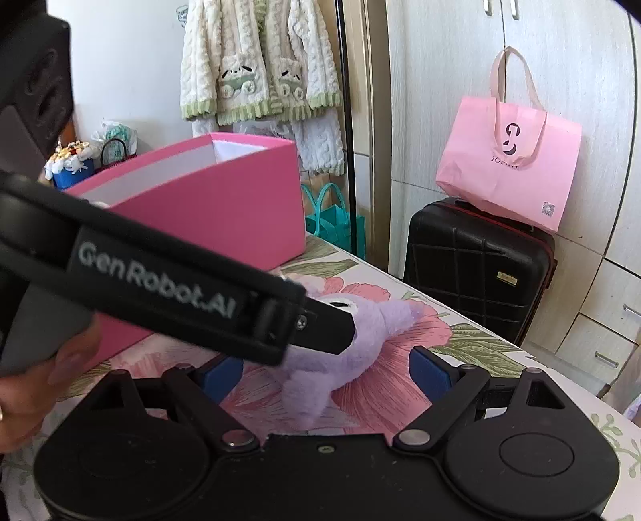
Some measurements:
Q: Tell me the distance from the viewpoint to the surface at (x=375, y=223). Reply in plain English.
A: The camera is separated from the surface at (x=375, y=223) by 1212 mm.
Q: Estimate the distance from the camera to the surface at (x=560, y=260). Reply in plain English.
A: The distance from the camera to the surface at (x=560, y=260) is 619 mm.
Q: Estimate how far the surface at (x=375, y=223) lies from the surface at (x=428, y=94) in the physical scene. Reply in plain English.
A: The distance separating the surface at (x=428, y=94) and the surface at (x=375, y=223) is roughly 608 mm.
